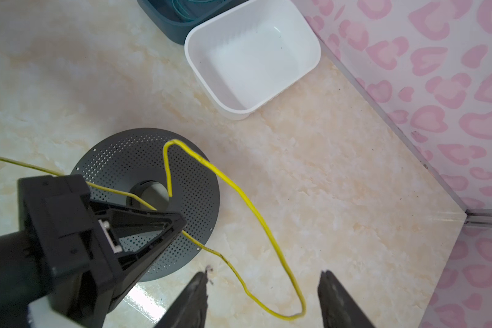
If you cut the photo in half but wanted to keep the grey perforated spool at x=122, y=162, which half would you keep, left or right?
left
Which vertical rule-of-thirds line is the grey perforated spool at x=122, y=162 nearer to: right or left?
left
